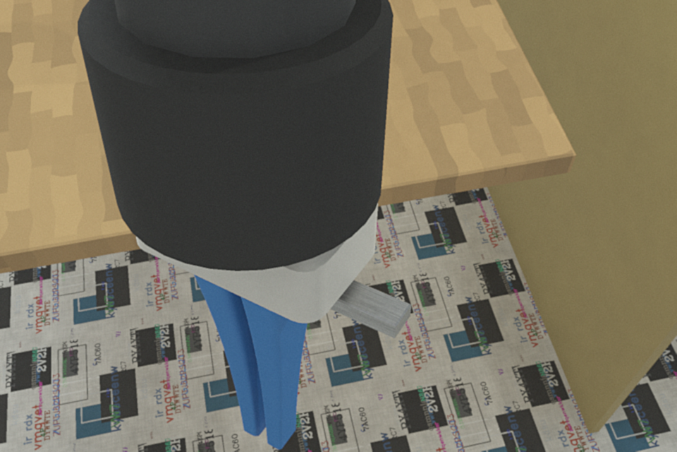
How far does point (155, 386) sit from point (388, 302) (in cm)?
142.2

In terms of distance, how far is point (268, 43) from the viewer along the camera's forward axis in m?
0.159

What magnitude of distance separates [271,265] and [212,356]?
57.01 inches

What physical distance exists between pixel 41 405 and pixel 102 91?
151.7 cm

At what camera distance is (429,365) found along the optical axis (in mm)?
1578

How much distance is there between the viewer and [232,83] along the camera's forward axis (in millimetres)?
155

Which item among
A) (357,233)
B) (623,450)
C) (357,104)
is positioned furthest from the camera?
(623,450)

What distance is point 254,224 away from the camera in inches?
7.02

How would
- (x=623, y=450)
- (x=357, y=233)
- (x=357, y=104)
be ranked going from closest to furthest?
(x=357, y=104), (x=357, y=233), (x=623, y=450)

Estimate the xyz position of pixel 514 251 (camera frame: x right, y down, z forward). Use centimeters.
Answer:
(40.2, 5.9, 173.3)

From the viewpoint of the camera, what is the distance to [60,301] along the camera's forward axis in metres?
1.665

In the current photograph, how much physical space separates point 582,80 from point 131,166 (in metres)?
1.197

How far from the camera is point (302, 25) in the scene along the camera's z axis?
0.160 metres

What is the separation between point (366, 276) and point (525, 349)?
37.5 cm

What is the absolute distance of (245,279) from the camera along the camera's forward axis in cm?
21.0

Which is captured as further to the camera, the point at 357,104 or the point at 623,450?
the point at 623,450

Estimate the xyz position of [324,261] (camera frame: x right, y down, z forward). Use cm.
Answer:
(-0.4, 0.9, 19.8)

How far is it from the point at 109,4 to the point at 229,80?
0.045 metres

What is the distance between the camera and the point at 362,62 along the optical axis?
16.6cm

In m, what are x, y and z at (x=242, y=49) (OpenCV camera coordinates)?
(-0.020, -0.037, 0.159)

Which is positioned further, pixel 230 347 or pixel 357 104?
pixel 230 347

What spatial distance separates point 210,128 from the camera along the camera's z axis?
0.160m

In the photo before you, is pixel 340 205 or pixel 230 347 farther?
pixel 230 347
